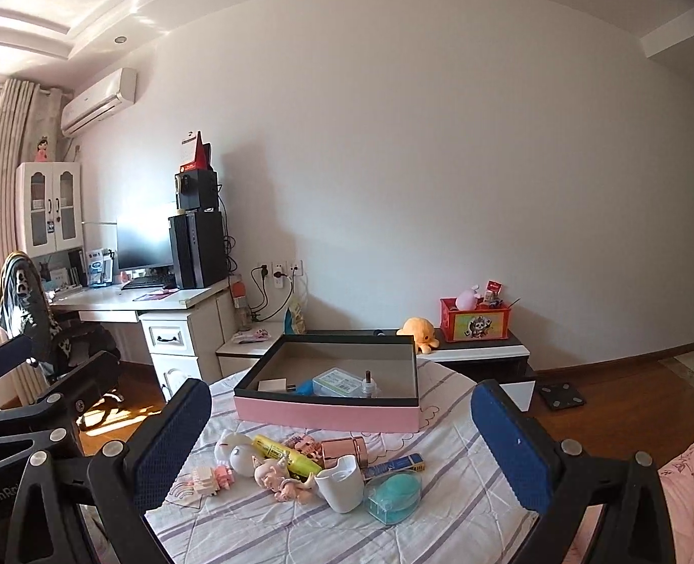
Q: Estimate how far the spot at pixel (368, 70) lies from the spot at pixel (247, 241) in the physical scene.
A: 1.18 m
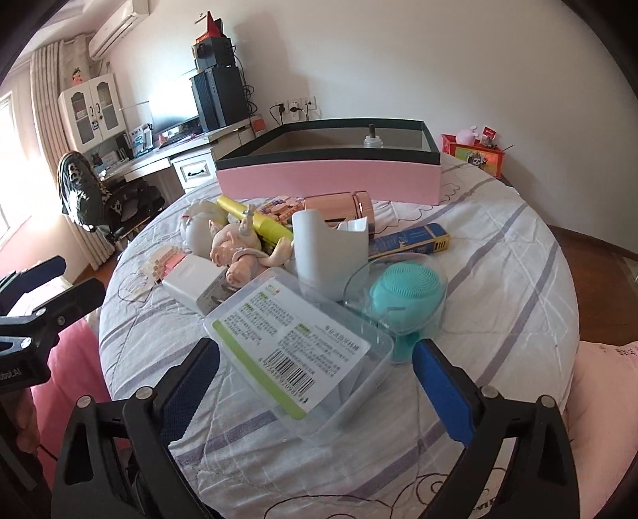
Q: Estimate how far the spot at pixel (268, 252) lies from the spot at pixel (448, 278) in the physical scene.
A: 0.14 m
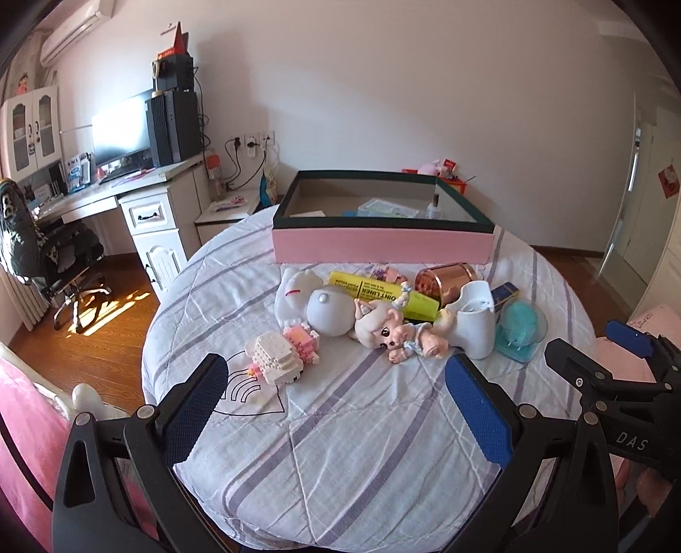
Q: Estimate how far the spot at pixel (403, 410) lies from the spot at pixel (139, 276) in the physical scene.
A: 1.95 m
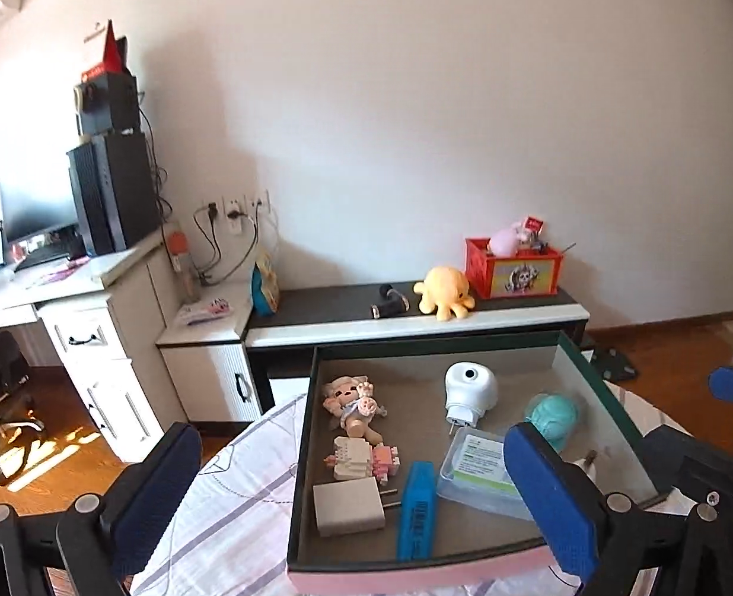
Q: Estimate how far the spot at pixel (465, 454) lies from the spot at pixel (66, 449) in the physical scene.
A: 1.65 m
